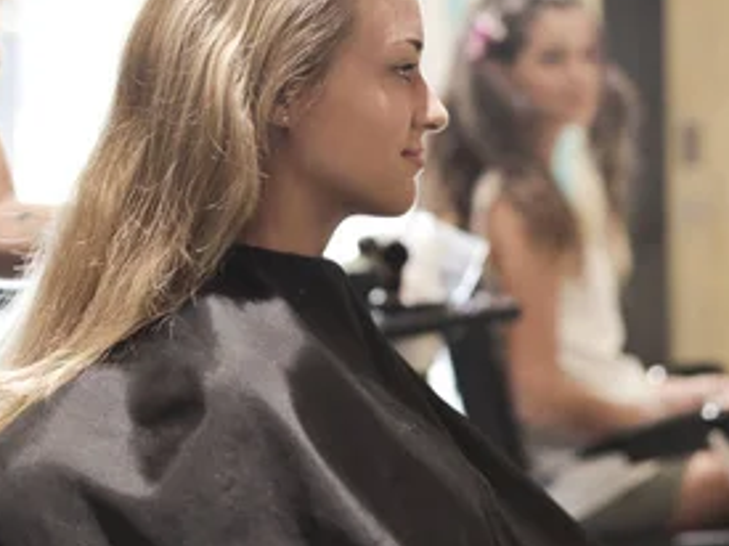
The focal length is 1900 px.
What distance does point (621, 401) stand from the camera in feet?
13.1

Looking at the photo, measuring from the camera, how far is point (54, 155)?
366 cm

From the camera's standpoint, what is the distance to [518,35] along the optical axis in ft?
13.1

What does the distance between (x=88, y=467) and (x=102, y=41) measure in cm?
235

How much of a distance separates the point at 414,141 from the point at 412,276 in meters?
1.93

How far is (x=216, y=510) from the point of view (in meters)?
1.45

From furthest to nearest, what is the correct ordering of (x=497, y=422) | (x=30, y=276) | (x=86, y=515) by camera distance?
(x=497, y=422) > (x=30, y=276) > (x=86, y=515)

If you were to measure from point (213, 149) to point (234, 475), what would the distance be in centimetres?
26

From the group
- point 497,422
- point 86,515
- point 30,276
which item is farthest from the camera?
point 497,422

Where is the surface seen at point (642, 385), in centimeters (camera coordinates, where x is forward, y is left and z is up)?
(402, -58, -23)

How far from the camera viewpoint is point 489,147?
3.95 metres

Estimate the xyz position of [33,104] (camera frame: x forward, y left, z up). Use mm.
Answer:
(3672, 646, 328)

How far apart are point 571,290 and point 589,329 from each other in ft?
0.30

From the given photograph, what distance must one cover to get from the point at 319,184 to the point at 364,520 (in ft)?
0.93

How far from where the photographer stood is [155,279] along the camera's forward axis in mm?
1516

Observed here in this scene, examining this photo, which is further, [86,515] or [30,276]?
[30,276]

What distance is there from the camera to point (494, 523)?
1.62 m

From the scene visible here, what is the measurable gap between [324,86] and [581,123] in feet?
8.28

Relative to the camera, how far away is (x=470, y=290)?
355cm

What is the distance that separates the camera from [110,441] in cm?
147

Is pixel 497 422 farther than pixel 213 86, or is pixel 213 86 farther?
pixel 497 422

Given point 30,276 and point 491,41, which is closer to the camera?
point 30,276

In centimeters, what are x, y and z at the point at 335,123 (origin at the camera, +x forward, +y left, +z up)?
(155, 2, 12)
